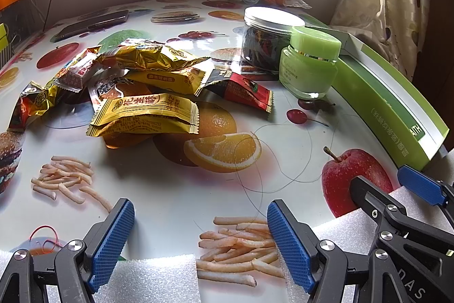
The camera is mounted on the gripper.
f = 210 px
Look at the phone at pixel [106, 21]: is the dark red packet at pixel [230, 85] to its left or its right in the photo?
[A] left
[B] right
[B]

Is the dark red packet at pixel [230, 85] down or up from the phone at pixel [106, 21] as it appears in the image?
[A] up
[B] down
[B]

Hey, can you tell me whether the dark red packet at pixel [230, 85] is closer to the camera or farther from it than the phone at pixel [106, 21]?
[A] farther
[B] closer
[B]

